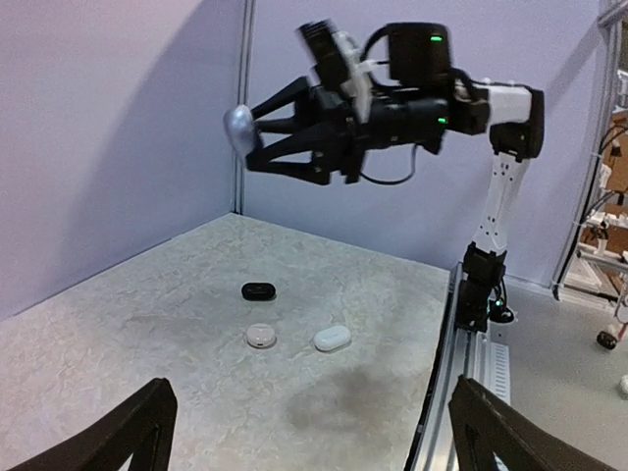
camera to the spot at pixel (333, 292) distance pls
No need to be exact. 69 cm
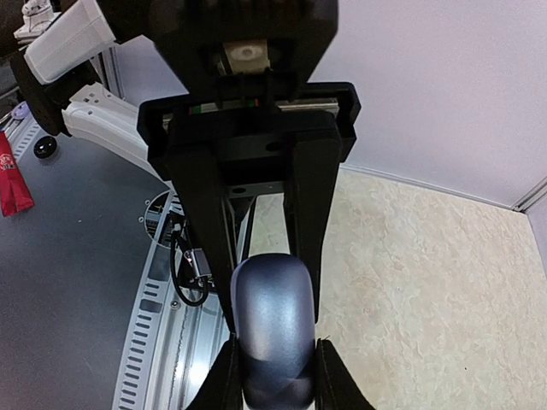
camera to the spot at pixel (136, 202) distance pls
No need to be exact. 41 cm
